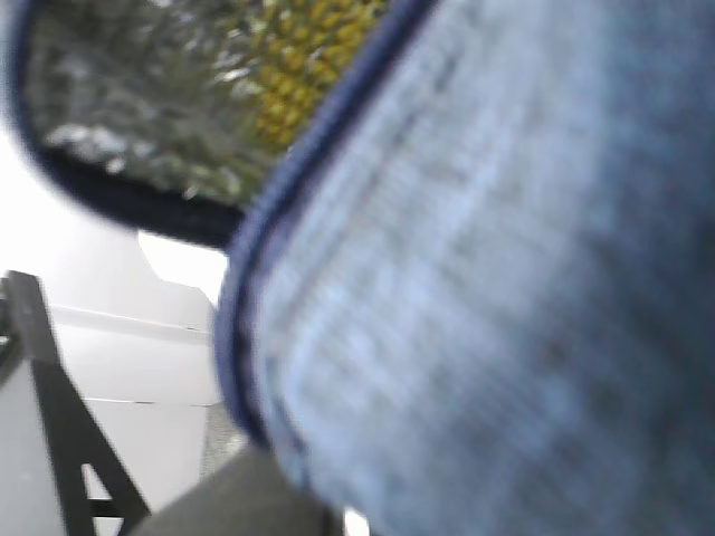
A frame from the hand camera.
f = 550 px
### Determine whether the spot at pixel x=182, y=315 is positioned at a distance of less than 90 inches from the camera. Answer yes or no.
Yes.

### What distance is there between the spot at pixel x=82, y=312 and the spot at pixel x=140, y=472? (Unit: inches) Tell me briefly.
~25.0 inches

### How far from the spot at pixel x=182, y=315 is the spot at pixel x=154, y=299? (Unit: inches) Tell me briefly.
It comes to 2.8 inches.

### Is the spot at pixel x=140, y=472 further away from the camera than the spot at pixel x=82, y=312? Answer yes or no.
Yes.

### Checking: how far is the spot at pixel x=162, y=318 from the spot at pixel x=218, y=507? (Unit: inches) Tell me briefly.
Estimated: 39.8 inches.

